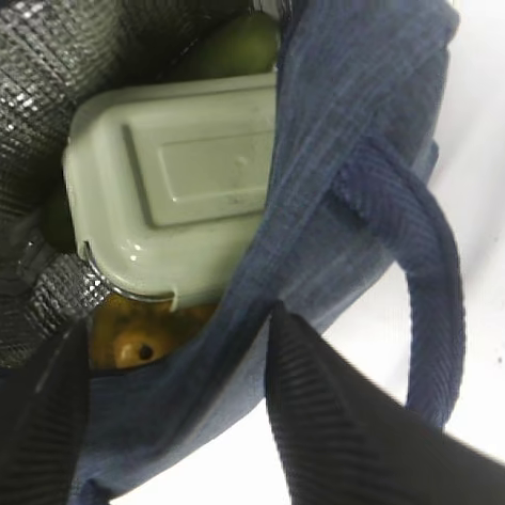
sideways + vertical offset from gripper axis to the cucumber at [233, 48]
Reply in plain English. 3.2cm to the right and 5.0cm up in the end effector's frame.
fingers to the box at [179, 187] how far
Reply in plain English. approx 10.7cm
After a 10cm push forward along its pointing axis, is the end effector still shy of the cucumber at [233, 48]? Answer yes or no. yes
